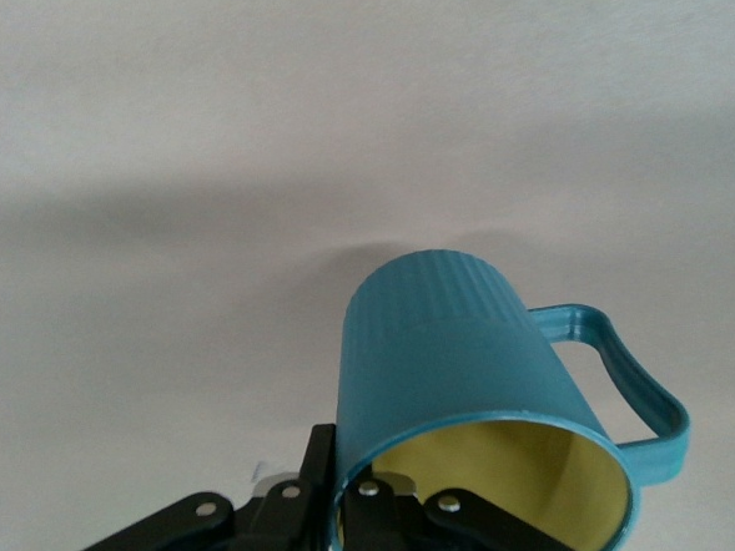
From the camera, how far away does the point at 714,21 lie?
216 mm

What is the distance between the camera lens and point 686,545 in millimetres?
309

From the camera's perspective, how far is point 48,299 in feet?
0.944

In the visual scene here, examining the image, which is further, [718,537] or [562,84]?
[718,537]

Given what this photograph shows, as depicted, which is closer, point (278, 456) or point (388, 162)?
point (388, 162)

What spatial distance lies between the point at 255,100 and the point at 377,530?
0.208 meters

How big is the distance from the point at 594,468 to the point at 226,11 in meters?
0.243

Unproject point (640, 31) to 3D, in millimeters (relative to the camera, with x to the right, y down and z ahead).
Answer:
(126, -113, 219)

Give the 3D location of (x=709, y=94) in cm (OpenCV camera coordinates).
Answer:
(16.3, -8.7, 22.5)

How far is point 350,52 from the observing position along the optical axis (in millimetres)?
231

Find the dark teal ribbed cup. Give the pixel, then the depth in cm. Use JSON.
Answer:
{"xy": [458, 349], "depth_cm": 13.3}

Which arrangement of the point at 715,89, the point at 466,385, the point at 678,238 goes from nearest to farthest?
the point at 466,385, the point at 715,89, the point at 678,238

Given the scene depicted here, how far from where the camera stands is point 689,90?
22.6cm

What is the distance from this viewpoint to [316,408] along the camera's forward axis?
11.75 inches

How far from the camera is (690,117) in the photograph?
9.04 inches

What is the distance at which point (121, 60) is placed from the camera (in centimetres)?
23.9

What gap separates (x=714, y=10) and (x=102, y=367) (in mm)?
377

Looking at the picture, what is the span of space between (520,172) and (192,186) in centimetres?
17.1
